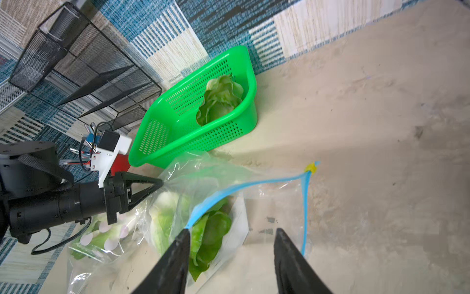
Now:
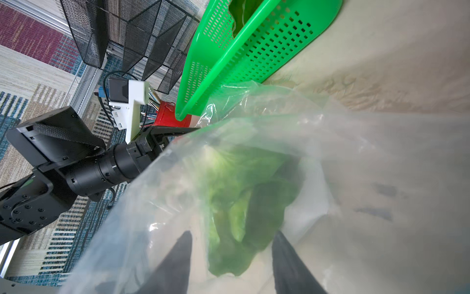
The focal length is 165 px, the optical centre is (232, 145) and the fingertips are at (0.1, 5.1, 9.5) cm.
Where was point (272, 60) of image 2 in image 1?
[217, 141]
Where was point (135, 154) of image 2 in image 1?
[110, 195]
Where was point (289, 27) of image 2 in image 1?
[231, 128]
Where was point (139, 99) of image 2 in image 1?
[123, 150]
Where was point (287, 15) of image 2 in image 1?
[231, 123]
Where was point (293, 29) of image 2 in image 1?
[233, 129]
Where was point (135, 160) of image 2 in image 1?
[107, 200]
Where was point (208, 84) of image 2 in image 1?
[173, 147]
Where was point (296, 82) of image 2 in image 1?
[231, 157]
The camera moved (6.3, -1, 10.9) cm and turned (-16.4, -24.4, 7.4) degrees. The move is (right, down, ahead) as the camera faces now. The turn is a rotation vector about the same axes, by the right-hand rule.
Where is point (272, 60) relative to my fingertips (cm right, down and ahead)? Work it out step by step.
Match in image 1: (217, 141)
Lens distortion: small, but non-square pixels can throw off triangulation
Depth ≈ 24.3 cm
Right of the camera ≈ 5.9 cm
Down from the camera ≈ -11.6 cm
From the fingertips = (right, down, depth) − fingertips = (5.9, -11.6, 24.3) − (0.1, 5.1, 9.5) = (5.8, -16.7, 14.8) cm
Between the fingers? no
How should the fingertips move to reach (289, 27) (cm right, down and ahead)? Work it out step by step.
Match in image 1: (231, 128)
Lens distortion: small, but non-square pixels can throw off triangulation
Depth ≈ 19.7 cm
Right of the camera ≈ 6.8 cm
Down from the camera ≈ -13.1 cm
From the fingertips = (right, down, depth) − fingertips = (6.8, -13.1, 19.7) − (0.1, 5.1, 9.5) = (6.7, -18.2, 10.2) cm
Between the fingers? no
